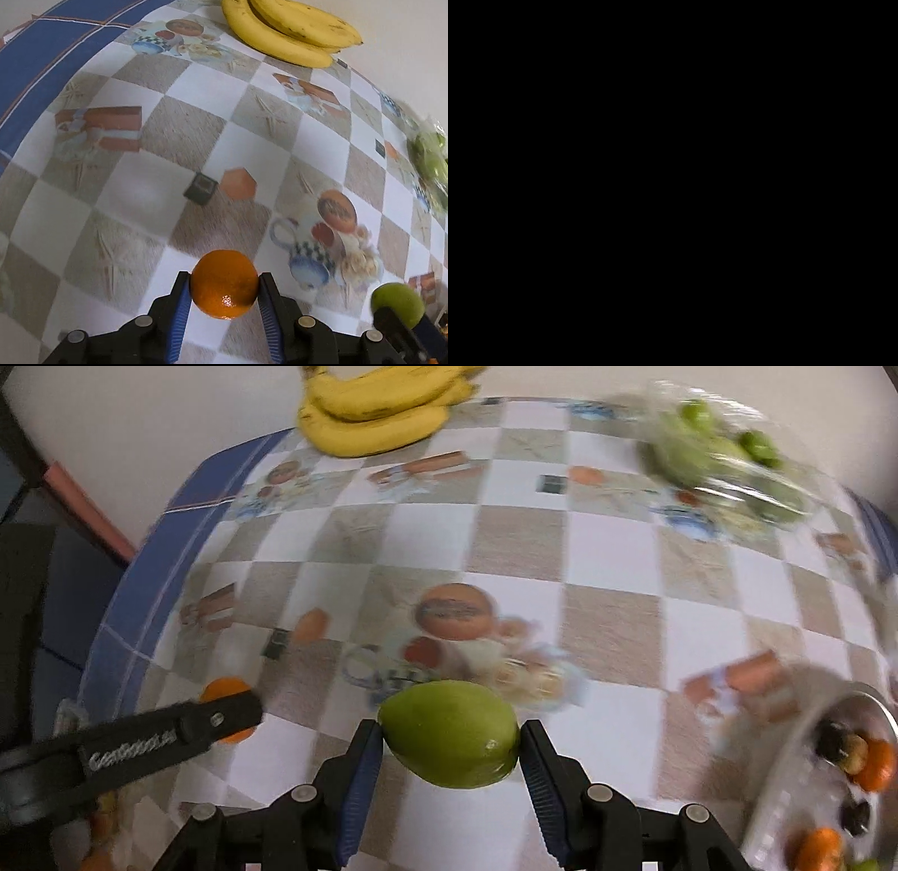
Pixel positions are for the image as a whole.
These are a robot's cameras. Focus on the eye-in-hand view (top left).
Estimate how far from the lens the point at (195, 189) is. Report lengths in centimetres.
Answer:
18.5 cm.
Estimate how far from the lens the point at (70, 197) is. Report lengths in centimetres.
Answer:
15.9 cm.
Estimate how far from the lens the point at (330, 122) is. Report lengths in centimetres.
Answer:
25.1 cm.
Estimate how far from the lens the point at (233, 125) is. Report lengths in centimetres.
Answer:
21.4 cm.
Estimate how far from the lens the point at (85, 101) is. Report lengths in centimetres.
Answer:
19.4 cm.
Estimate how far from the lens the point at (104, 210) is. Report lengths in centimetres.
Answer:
16.2 cm.
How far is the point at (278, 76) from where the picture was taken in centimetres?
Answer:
26.2 cm.
